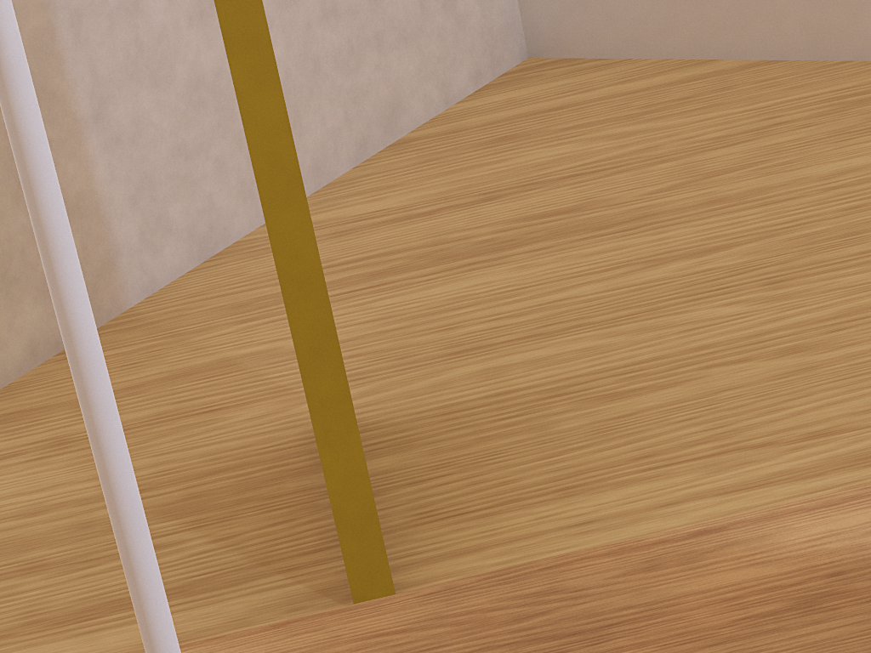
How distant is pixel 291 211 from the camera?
280.8cm

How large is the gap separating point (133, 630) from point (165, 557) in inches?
6.88

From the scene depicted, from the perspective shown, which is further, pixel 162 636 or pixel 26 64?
pixel 162 636

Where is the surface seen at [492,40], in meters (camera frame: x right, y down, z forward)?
(0.098, -0.495, 4.712)

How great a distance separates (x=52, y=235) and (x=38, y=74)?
126.09 inches

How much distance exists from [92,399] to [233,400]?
2920 mm

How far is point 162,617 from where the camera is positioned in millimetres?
715

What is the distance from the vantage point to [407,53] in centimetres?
451.9

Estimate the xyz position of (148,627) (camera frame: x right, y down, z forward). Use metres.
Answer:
(-0.075, 0.079, 0.715)

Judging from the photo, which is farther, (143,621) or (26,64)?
(143,621)

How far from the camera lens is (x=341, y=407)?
113.81 inches

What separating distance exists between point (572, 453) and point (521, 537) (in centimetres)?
21.1

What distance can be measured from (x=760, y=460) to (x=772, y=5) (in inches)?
59.85

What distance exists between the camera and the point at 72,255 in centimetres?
67.8

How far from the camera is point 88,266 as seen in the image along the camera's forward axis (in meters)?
3.934

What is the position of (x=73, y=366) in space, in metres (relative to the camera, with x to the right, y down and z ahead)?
(-0.092, 0.010, 0.688)

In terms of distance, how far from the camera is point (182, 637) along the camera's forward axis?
2998 mm

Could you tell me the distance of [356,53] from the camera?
440.8cm

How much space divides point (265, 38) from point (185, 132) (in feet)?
4.458

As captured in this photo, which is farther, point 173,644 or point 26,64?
point 173,644

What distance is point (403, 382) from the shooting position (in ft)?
11.639
